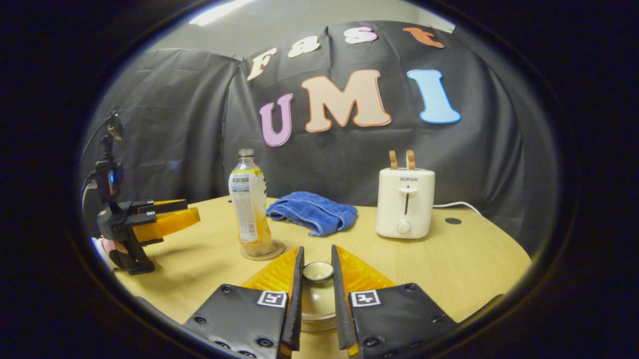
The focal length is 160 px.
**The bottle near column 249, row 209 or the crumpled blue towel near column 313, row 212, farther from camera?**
Farther: the crumpled blue towel

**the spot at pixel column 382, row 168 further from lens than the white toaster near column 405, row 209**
yes

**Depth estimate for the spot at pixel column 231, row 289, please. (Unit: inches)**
Somewhere near 2.3 in.

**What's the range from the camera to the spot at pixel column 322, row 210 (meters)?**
0.439 m or so.

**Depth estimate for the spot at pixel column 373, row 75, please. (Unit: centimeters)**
The depth is 52.8 cm.

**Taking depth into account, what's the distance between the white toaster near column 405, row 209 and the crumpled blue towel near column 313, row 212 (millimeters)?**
I'd say 233 mm.

